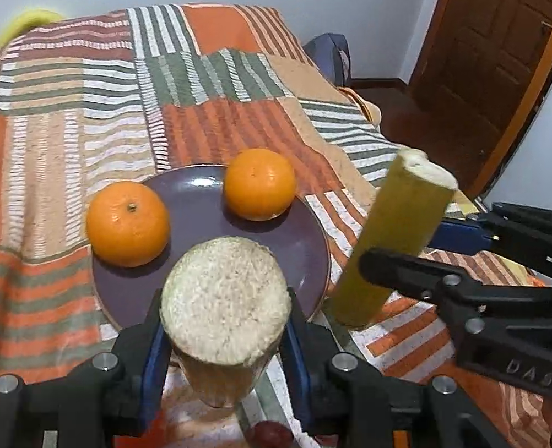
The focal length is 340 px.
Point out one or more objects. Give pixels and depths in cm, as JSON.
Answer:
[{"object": "dark red fruit", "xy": [270, 435], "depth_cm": 17.9}, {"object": "striped patchwork blanket", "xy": [50, 165], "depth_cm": 29.9}, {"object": "purple plate", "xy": [298, 253], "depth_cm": 28.8}]

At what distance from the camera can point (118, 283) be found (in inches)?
9.25

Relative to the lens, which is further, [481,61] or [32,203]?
[481,61]

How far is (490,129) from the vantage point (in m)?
1.649

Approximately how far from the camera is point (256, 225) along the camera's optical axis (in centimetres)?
30.4

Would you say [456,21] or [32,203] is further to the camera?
[456,21]

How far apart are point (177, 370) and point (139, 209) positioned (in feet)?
0.388

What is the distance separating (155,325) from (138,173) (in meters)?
0.264

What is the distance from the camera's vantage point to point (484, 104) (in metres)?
1.632

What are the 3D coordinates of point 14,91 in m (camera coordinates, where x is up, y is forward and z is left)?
(0.165, 0.303, 0.319)

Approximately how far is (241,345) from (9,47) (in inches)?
20.41

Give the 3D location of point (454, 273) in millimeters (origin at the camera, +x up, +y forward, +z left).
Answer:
(-21, 128, -76)

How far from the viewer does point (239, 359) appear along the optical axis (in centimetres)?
9.1

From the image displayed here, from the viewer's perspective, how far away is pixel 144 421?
0.065m

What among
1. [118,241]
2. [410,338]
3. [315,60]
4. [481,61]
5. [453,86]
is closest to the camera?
[118,241]

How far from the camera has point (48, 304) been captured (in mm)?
220

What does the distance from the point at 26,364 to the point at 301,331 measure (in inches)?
8.64

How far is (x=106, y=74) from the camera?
0.379 metres
